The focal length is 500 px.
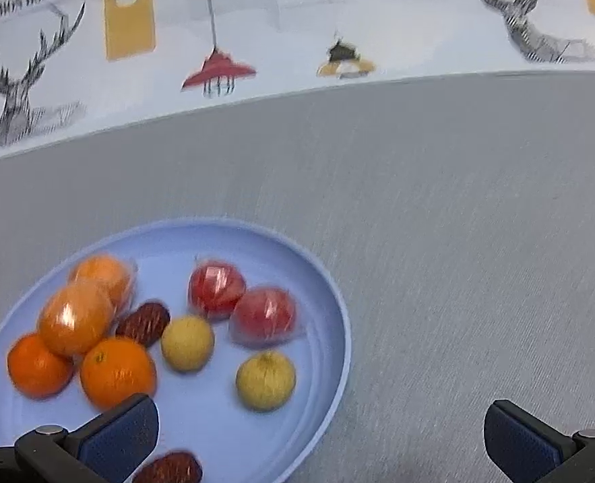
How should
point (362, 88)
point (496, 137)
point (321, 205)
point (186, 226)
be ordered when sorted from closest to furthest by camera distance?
point (186, 226), point (321, 205), point (496, 137), point (362, 88)

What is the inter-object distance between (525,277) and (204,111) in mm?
340

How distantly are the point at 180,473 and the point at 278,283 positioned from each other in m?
0.12

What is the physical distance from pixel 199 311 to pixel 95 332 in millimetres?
59

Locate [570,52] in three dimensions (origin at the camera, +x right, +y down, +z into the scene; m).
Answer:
(0.330, -0.241, 0.526)

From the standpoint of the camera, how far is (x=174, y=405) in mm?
230

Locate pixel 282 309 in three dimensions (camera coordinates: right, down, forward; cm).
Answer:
(-0.7, 3.3, 24.2)

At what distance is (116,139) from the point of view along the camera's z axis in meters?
0.46

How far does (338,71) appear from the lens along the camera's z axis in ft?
1.68

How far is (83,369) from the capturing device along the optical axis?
220 millimetres

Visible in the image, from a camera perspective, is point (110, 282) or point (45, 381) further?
point (110, 282)

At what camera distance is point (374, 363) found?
9.40 inches

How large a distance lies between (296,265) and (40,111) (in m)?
0.43

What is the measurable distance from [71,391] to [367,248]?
0.19 metres

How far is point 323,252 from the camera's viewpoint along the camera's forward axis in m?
0.31

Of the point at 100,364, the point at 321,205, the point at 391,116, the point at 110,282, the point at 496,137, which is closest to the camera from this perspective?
the point at 100,364

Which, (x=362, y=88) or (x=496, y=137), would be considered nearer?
(x=496, y=137)

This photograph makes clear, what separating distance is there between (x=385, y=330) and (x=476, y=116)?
256 mm

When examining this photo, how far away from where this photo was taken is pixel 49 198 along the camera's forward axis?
40.1cm

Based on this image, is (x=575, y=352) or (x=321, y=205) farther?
(x=321, y=205)

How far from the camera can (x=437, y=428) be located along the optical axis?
0.21 m

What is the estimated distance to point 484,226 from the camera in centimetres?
31.0

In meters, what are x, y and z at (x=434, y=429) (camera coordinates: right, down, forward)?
(0.061, 0.083, 0.207)
